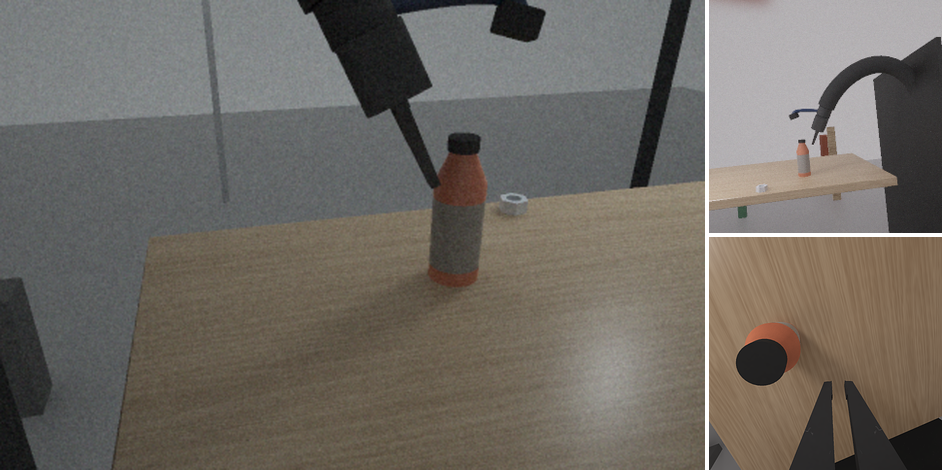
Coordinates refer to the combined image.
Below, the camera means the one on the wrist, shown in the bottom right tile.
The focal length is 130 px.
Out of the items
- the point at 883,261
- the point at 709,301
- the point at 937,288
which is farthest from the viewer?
the point at 937,288

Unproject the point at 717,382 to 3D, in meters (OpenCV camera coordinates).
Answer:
(-0.180, 0.047, 0.222)

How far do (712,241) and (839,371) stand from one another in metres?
0.269

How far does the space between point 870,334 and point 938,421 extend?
1.847 feet

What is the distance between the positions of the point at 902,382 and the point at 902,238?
0.272m

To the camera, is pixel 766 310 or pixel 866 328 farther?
pixel 866 328

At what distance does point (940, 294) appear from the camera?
265mm

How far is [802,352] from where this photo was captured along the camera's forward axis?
239 millimetres

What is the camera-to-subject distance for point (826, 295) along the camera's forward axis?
224 millimetres

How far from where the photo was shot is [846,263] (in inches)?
8.59

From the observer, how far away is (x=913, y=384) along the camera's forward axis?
1.004ft

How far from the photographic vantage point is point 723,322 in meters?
0.204

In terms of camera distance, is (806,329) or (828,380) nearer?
(806,329)

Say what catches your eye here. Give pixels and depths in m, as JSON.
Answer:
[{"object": "bottle", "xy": [768, 353], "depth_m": 0.086}]

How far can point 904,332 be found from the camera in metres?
0.270

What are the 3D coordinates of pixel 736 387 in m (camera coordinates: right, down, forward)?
(-0.153, 0.057, 0.230)

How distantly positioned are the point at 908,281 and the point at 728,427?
0.424 m

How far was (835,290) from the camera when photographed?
0.738 ft
